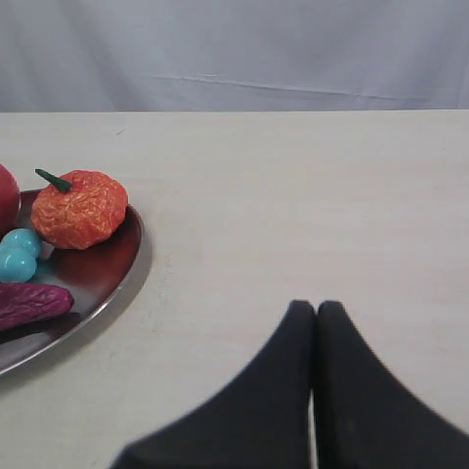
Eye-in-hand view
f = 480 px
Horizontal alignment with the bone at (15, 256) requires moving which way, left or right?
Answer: left
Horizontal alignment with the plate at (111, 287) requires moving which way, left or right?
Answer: left
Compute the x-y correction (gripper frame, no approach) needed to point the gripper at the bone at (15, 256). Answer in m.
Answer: 0.237 left, 0.098 down
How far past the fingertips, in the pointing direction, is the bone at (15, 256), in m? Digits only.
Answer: 0.265
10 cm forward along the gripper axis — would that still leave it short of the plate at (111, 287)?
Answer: Yes.
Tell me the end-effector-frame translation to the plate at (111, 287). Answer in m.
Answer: 0.152 left, 0.115 down, 0.241 forward
